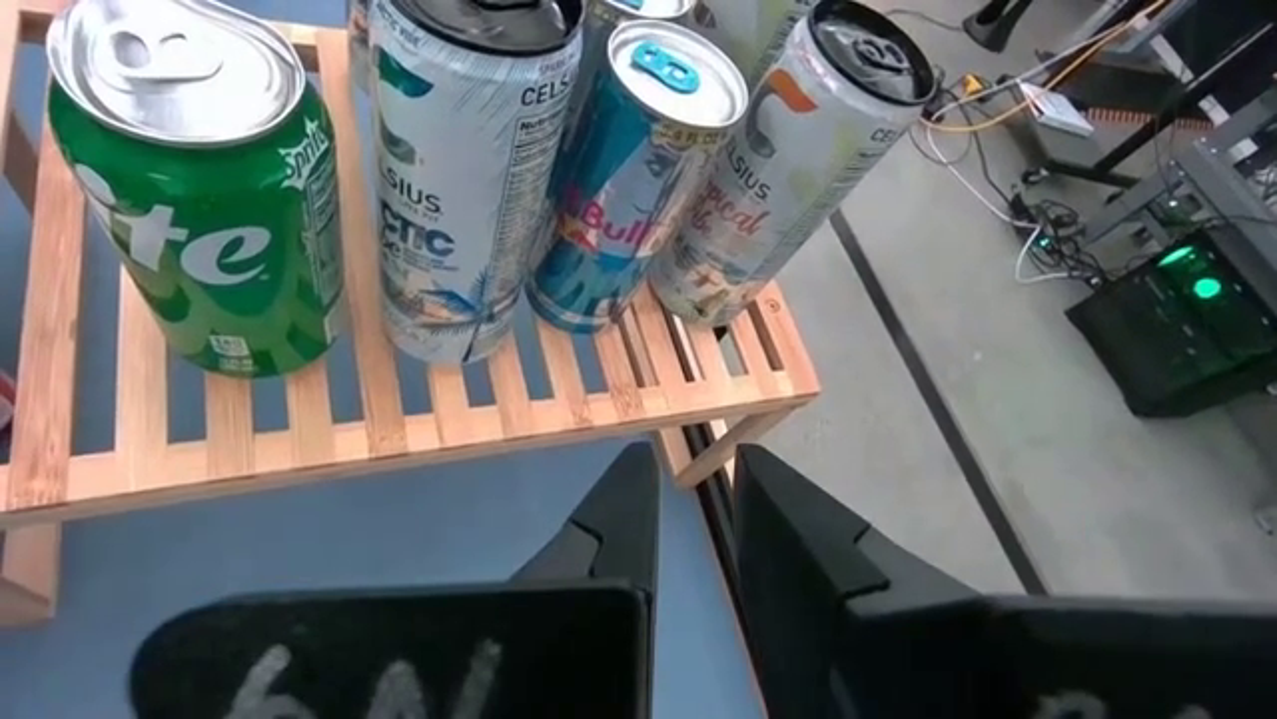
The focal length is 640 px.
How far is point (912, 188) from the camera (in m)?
2.448
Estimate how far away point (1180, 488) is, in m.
2.079
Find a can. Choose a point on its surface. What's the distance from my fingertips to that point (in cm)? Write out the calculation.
Where the fingertips would meet: pixel (710, 472), depth ≈ 10.9 cm
Can: pixel (202, 158), depth ≈ 15.8 cm
Forward = object depth − fingertip depth = 15.8 − 10.9 = 4.9 cm
Right of the fingertips ≈ -12.1 cm
Down from the fingertips ≈ -6.9 cm
Total distance = √(forward² + right² + down²) = √(4.9² + (-12.1)² + (-6.9)²) = 14.8 cm
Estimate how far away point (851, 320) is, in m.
1.930
